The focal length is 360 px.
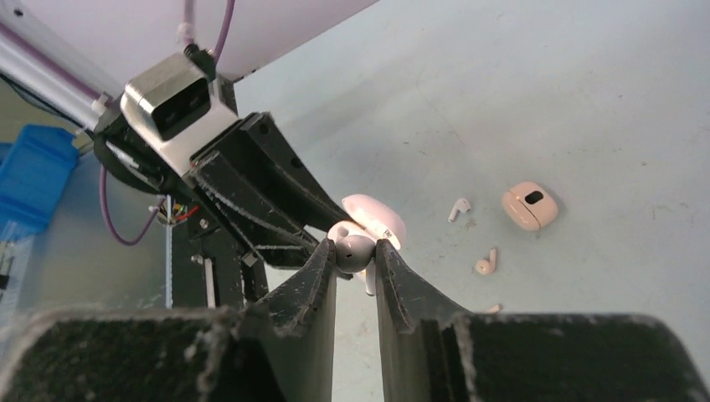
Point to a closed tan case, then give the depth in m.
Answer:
(528, 205), 0.376 m

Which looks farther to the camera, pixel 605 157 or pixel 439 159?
pixel 439 159

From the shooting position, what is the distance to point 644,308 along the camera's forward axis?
1.048 feet

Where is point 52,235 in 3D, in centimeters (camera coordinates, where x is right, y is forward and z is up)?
(-61.5, 71.6, -6.9)

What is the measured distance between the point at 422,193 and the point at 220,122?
10.79 inches

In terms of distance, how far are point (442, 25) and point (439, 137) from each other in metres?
0.234

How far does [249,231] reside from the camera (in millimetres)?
264

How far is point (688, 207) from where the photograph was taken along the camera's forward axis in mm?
345

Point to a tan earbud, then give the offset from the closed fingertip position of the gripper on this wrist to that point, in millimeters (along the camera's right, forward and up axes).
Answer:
[486, 264], offset (136, 227, -48)

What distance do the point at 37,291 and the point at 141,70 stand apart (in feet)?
1.521

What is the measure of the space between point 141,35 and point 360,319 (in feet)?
2.226

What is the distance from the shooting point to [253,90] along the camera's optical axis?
705 millimetres

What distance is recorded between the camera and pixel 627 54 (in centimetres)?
44.5

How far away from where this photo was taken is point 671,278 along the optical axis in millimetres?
323

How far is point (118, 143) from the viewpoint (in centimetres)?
27.7

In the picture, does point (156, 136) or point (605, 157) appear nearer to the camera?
point (156, 136)

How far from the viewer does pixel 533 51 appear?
1.643 feet

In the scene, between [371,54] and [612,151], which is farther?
[371,54]

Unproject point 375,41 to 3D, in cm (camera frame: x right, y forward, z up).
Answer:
(3.1, 63.8, 28.4)

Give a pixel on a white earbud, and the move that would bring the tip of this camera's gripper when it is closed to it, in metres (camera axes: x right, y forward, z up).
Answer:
(352, 250), offset (-0.001, -0.003, -0.002)
